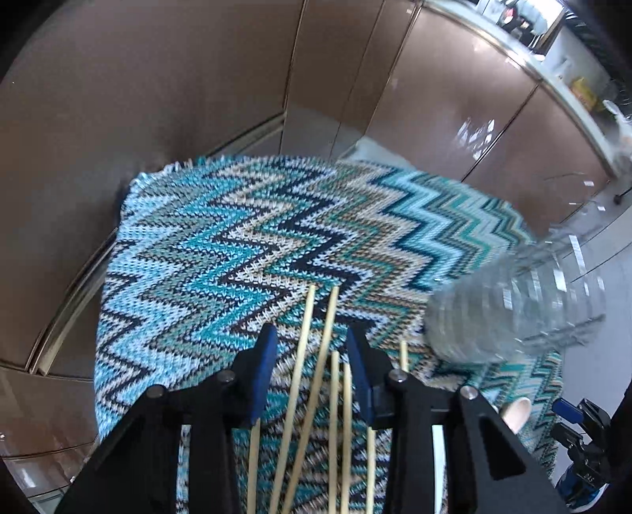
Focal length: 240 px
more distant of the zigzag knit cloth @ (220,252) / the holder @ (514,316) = the zigzag knit cloth
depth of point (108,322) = 6 in
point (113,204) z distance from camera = 7 in
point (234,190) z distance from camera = 8 in
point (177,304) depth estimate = 6 in
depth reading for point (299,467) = 5 in
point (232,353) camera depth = 6 in
